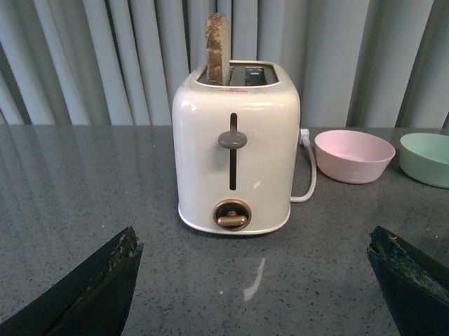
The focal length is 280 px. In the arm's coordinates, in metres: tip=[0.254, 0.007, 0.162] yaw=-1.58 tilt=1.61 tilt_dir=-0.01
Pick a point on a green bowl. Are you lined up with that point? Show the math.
Green bowl: pixel (426, 157)
Going straight down, the gripper lands: below the image
Offset right in the image ≈ 0.277 m
Offset up in the image ≈ 0.275 m
Image right, in the arm's axes = (cos(yaw), sin(yaw)) = (cos(-1.58), sin(-1.58)) = (-0.009, -1.000)
Image up, in the arm's axes = (-sin(yaw), cos(yaw)) = (1.000, -0.009)
Move = offset right × image right + offset up × image up = 0.277 × (-0.009, -1.000) + 0.275 × (1.000, -0.009) = (0.273, -0.279) m
Goal = tip + move = (0.254, 0.007) + (0.273, -0.279) = (0.527, -0.272) m
Distance to move = √(0.273² + (-0.279)²) = 0.390 m
Lined up (within 0.02 m)? 0.390 ≥ 0.02, so no
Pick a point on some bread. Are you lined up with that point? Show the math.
Bread: pixel (218, 38)
Going straight down, the gripper lands: below the image
Offset right in the image ≈ -0.016 m
Offset up in the image ≈ 0.243 m
Image right, in the arm's axes = (cos(yaw), sin(yaw)) = (cos(-1.58), sin(-1.58)) = (-0.009, -1.000)
Image up, in the arm's axes = (-sin(yaw), cos(yaw)) = (1.000, -0.009)
Move = offset right × image right + offset up × image up = -0.016 × (-0.009, -1.000) + 0.243 × (1.000, -0.009) = (0.243, 0.014) m
Goal = tip + move = (0.254, 0.007) + (0.243, 0.014) = (0.497, 0.021) m
Distance to move = √(0.243² + 0.014²) = 0.243 m
Lined up (within 0.02 m)? 0.243 ≥ 0.02, so no
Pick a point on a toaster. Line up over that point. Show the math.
Toaster: pixel (235, 147)
Going straight down, the gripper lands: below the image
Offset right in the image ≈ 0.001 m
Offset up in the image ≈ 0.126 m
Image right, in the arm's axes = (cos(yaw), sin(yaw)) = (cos(-1.58), sin(-1.58)) = (-0.009, -1.000)
Image up, in the arm's axes = (-sin(yaw), cos(yaw)) = (1.000, -0.009)
Move = offset right × image right + offset up × image up = 0.001 × (-0.009, -1.000) + 0.126 × (1.000, -0.009) = (0.126, -0.002) m
Goal = tip + move = (0.254, 0.007) + (0.126, -0.002) = (0.380, 0.005) m
Distance to move = √(0.126² + (-0.002)²) = 0.126 m
Lined up before the move (within 0.02 m)? 0.126 ≥ 0.02, so no
